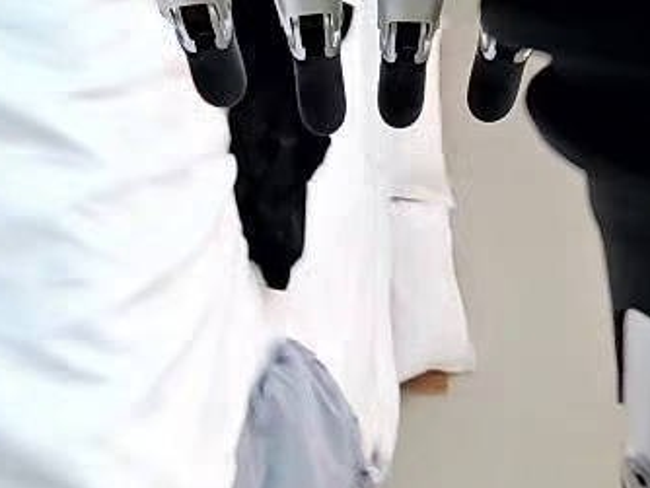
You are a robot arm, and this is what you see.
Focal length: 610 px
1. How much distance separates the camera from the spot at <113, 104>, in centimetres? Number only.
38.8
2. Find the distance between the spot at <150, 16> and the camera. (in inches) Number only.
15.3
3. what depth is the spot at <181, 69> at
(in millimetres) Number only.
407
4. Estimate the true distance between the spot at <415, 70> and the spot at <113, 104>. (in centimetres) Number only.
26.8
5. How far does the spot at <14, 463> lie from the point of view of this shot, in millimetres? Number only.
404
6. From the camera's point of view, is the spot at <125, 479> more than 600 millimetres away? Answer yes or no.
no
